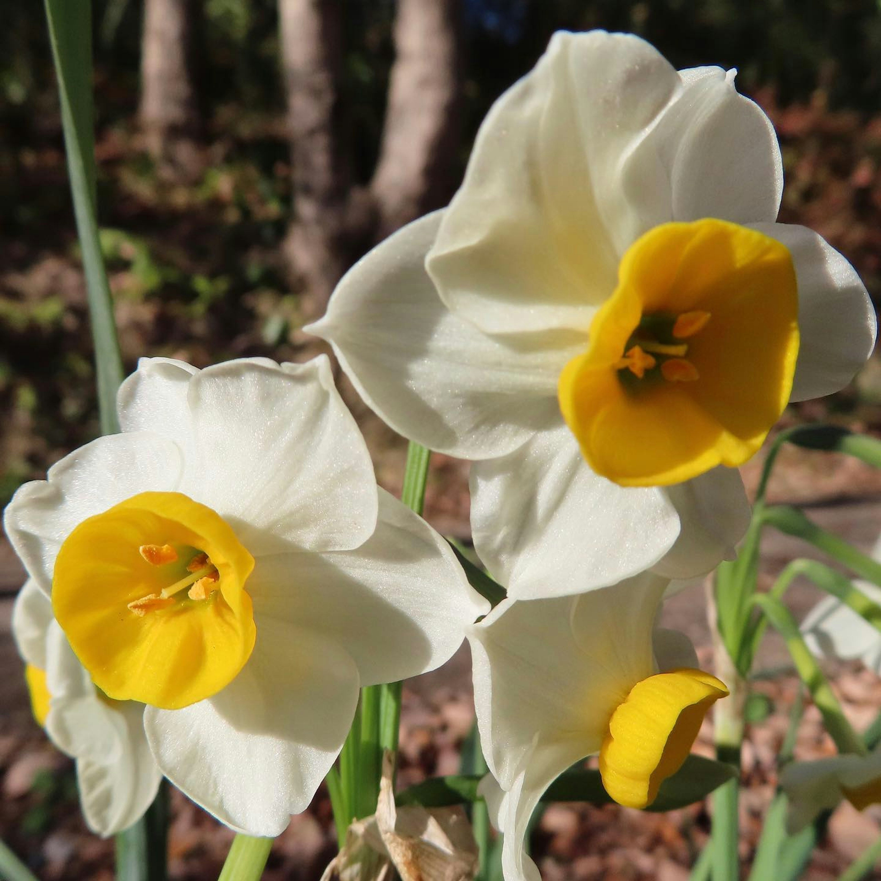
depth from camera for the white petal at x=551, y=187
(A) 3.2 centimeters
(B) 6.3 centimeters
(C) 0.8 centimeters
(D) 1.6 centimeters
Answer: B
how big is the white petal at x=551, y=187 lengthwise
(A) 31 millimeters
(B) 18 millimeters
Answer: B
